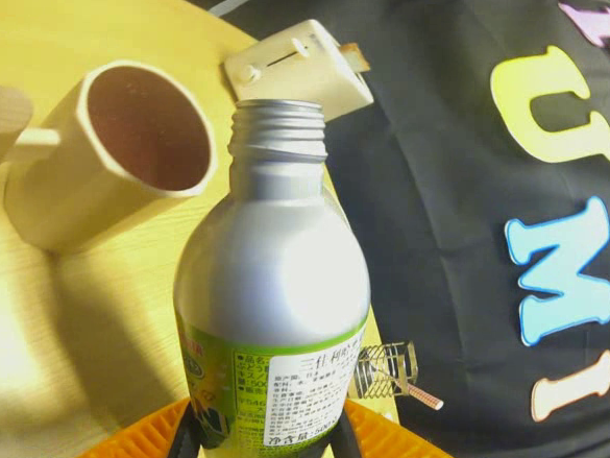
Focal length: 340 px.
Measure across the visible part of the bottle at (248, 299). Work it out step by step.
True size ≈ 5.5 cm
Opposite edges: (174, 299), (370, 299)
Apparent size = 370 - 174 = 196 px
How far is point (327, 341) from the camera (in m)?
0.088
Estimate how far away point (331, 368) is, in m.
0.095
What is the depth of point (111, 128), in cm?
20.5
